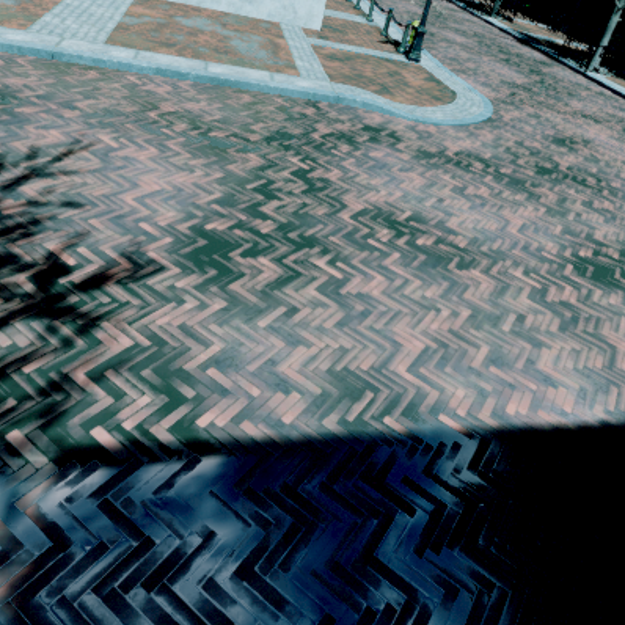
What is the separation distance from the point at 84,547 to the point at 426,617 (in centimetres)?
196

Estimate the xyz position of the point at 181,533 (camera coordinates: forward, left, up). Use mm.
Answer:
(3204, 748, -1258)

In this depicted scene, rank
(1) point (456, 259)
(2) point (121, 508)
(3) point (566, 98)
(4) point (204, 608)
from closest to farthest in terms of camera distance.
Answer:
(4) point (204, 608)
(2) point (121, 508)
(1) point (456, 259)
(3) point (566, 98)

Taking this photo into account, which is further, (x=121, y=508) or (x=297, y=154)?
(x=297, y=154)

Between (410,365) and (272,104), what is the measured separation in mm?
6217

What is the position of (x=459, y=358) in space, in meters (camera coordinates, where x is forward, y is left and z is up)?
(4.71, -1.39, -0.41)

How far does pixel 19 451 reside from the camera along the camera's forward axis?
340 centimetres

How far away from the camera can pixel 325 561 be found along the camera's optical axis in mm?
3218

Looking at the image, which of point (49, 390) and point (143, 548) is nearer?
point (143, 548)

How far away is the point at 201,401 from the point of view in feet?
12.8

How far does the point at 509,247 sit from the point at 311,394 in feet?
12.6

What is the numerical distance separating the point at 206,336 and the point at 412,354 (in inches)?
72.1

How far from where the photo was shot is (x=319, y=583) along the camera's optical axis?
3126 millimetres

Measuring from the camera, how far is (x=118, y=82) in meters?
8.17

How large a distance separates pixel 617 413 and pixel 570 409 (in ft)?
1.59

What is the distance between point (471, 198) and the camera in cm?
739

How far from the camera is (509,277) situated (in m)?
5.92

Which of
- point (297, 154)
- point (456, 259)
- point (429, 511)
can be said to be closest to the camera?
point (429, 511)

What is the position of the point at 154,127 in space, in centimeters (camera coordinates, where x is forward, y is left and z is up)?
(714, 226, 269)

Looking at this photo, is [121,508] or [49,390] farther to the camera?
[49,390]

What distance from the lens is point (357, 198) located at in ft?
22.0

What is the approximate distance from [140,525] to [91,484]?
41 centimetres

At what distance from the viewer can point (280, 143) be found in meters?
7.57
